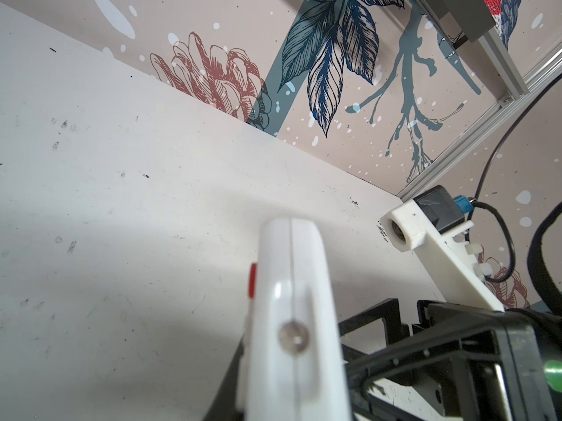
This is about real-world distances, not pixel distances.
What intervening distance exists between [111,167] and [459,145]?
3.053 feet

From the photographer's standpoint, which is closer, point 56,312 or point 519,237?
point 56,312

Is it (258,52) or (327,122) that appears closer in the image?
(258,52)

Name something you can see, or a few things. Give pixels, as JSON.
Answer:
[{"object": "remote", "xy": [292, 328]}]

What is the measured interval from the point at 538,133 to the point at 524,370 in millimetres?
823

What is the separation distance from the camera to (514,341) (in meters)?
0.108

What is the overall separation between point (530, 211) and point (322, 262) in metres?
0.835

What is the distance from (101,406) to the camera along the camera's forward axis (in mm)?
144

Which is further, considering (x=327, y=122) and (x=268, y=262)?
(x=327, y=122)

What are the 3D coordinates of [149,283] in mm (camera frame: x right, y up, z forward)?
(-113, -59, 203)

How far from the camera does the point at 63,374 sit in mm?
143

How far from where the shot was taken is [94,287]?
0.589 feet

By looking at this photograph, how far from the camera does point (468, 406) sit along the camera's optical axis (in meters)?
0.115

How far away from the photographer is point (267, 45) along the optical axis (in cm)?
48.1

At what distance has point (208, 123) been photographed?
0.437 meters

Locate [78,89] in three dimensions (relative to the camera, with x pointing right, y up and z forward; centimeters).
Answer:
(-26.5, 14.8, 30.3)

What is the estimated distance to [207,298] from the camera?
0.224m

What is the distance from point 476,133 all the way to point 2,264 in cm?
101.4
